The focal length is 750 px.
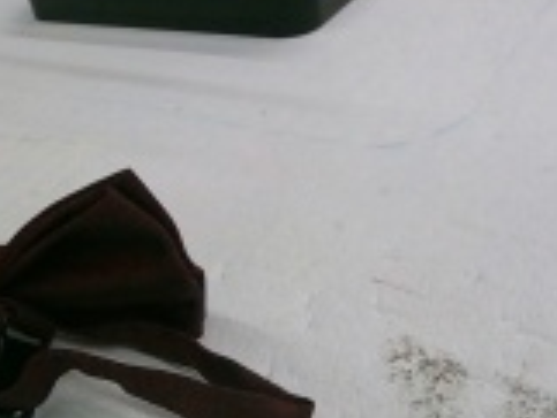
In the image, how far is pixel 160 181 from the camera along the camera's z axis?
26.7cm

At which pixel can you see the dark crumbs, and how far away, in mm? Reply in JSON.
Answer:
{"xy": [503, 412], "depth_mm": 169}

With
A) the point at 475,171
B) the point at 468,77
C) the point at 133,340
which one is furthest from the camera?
the point at 468,77

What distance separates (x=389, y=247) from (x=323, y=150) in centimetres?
6.1

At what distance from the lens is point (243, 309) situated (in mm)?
205

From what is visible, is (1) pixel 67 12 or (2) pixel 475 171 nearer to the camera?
(2) pixel 475 171

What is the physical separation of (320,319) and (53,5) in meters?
0.308

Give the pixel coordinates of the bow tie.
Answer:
(95, 257)

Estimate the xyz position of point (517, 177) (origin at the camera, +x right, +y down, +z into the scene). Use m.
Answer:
(0.073, -0.010, 0.241)

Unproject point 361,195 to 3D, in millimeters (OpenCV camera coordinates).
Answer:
(26, -5, 244)

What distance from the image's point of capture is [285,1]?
0.354 metres

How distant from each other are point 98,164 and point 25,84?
0.346 feet

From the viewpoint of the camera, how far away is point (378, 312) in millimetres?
199

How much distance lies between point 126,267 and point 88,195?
0.071 feet

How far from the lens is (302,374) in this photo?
184 millimetres

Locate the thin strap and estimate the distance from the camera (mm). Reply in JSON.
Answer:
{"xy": [192, 402], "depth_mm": 167}

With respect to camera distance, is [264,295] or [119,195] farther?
[264,295]

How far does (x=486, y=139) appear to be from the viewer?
26.3 cm

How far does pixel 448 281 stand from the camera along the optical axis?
20.6 centimetres

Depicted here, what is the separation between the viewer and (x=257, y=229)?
0.236 m
